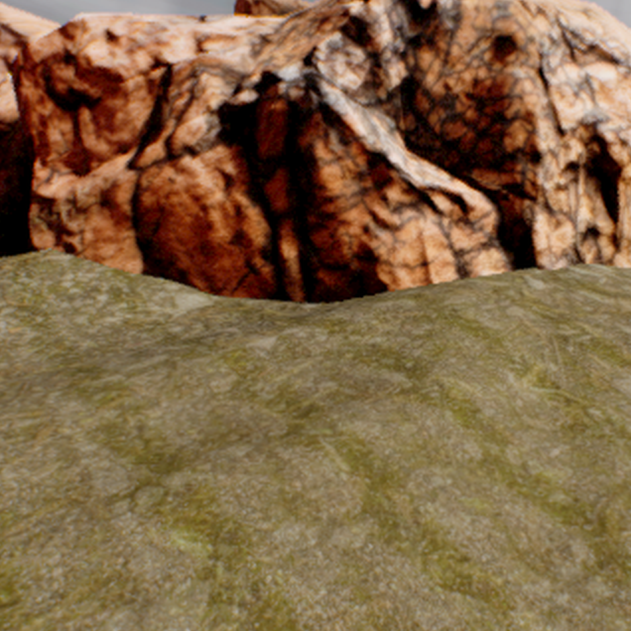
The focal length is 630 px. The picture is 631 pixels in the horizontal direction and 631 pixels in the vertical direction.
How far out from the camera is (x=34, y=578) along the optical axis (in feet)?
34.2

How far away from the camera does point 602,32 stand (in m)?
25.3

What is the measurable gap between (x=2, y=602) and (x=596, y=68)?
26006mm

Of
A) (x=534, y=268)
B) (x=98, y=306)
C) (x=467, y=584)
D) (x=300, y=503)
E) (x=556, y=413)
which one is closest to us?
(x=467, y=584)

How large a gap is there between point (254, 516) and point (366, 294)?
13970 millimetres

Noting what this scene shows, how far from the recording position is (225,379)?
56.0ft

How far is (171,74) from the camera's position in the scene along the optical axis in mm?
28776

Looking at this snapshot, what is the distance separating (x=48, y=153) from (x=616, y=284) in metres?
26.1

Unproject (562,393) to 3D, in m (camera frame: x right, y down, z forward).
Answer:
(6.50, 2.05, 15.80)

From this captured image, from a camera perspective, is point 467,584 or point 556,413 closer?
point 467,584

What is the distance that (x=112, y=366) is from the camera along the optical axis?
62.9 feet

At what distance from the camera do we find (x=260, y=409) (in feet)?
50.1

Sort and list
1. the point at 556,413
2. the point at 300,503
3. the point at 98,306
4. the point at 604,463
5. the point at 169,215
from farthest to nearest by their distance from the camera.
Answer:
the point at 169,215, the point at 98,306, the point at 556,413, the point at 604,463, the point at 300,503

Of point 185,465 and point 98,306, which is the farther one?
point 98,306

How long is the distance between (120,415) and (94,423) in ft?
1.84

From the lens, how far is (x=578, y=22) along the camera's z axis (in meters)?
25.2

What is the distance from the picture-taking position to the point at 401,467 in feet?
41.5

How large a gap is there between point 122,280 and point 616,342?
19297mm

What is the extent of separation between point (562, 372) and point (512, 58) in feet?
46.4

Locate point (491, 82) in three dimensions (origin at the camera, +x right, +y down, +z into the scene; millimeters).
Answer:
(7102, -9386, 24656)

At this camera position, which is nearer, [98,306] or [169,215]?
[98,306]

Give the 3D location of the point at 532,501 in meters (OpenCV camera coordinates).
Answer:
(4.31, 3.67, 12.01)

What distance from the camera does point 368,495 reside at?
39.1ft
